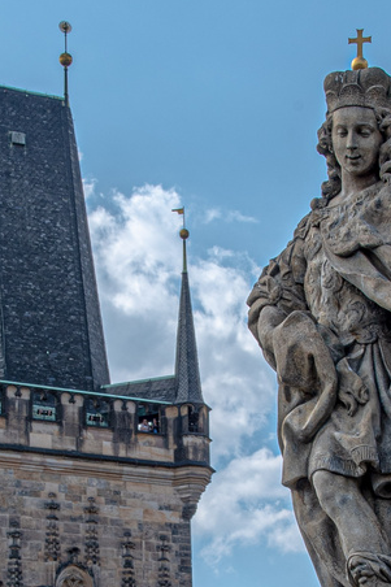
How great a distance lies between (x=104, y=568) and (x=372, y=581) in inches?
1100

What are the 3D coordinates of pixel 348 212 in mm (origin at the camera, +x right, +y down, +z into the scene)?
(497, -263, 5361)

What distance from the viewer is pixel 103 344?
122ft

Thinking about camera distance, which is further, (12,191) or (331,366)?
(12,191)

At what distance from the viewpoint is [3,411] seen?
32.5m

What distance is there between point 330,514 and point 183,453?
28.9m

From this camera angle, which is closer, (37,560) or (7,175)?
(37,560)

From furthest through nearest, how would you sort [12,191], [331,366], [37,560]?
[12,191] → [37,560] → [331,366]

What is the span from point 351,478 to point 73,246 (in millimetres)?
33101

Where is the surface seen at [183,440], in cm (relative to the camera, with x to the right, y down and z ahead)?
(-24, 304, 3391)

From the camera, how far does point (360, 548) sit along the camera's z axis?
4874mm

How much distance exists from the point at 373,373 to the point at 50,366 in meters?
30.3

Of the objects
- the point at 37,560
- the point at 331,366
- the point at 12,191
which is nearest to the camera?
the point at 331,366

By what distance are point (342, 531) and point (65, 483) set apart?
91.7 ft

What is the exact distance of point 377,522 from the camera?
497 cm

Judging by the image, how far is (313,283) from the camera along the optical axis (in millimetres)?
5398

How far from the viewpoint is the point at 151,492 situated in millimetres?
33458

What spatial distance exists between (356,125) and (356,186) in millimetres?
201

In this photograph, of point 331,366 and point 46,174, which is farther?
point 46,174

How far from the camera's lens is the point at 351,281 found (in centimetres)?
525

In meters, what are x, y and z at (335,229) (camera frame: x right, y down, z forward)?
(0.46, -0.21, 5.37)

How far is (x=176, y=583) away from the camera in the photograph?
3287cm

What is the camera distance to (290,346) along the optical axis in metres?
5.21
